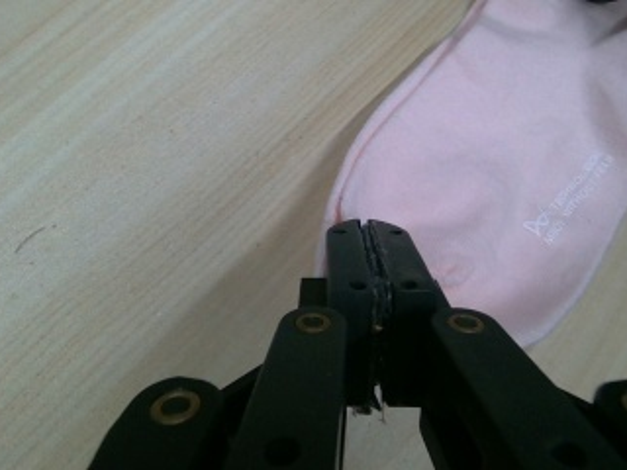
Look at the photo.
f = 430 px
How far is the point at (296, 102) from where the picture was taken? About 0.143 meters.
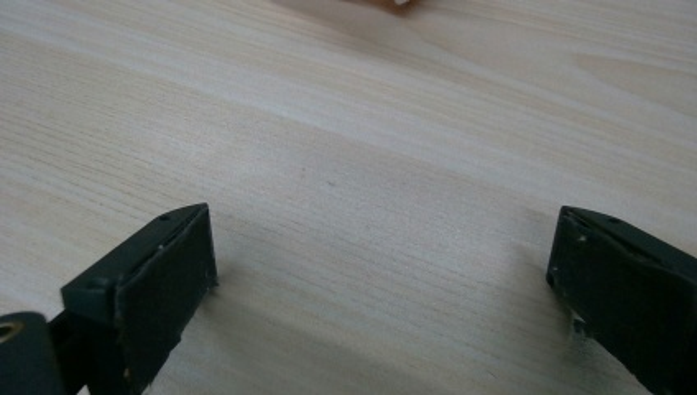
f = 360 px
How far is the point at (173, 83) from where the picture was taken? About 0.133 meters.
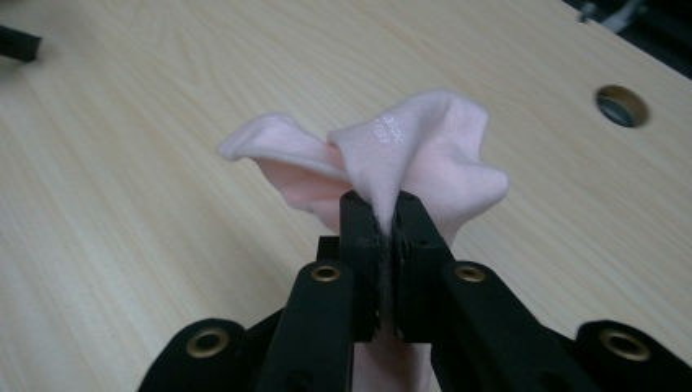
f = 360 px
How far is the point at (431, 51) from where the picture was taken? About 0.332 meters.
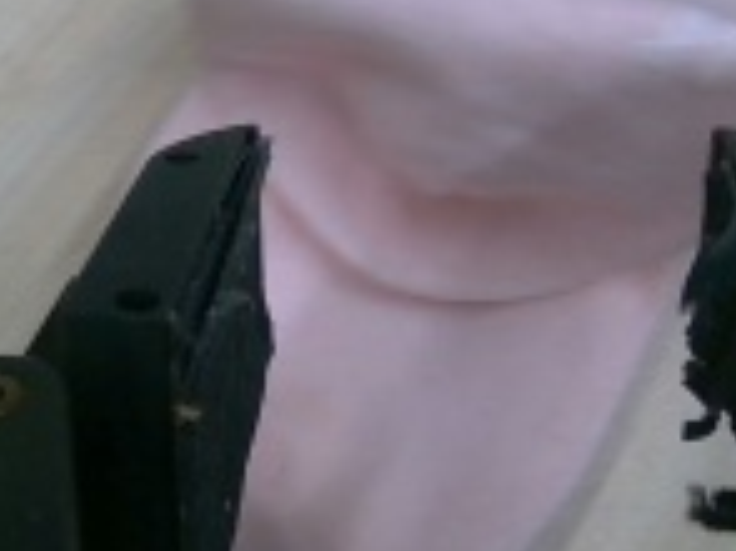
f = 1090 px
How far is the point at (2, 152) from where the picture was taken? About 0.167 meters.
